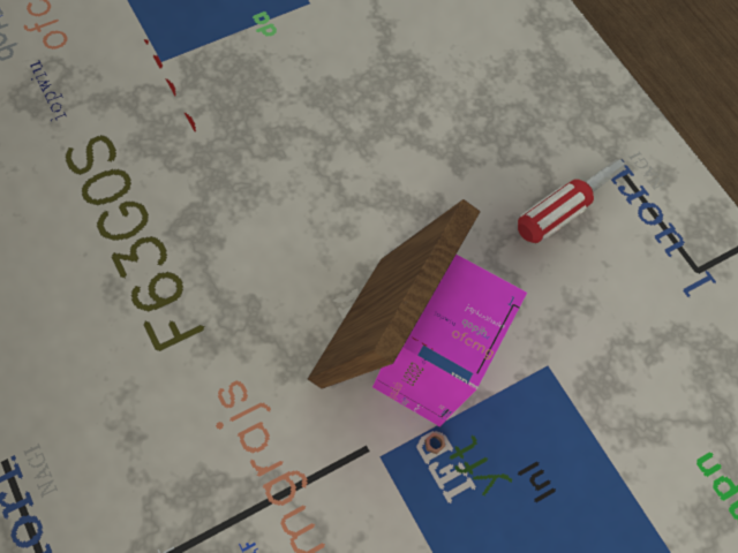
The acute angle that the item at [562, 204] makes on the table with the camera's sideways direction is 38°.
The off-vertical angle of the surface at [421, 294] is 75°.
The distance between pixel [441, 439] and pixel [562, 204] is 0.16 m.
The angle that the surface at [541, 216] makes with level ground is 7°.
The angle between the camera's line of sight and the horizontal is 67°.
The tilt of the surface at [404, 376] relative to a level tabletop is 90°.
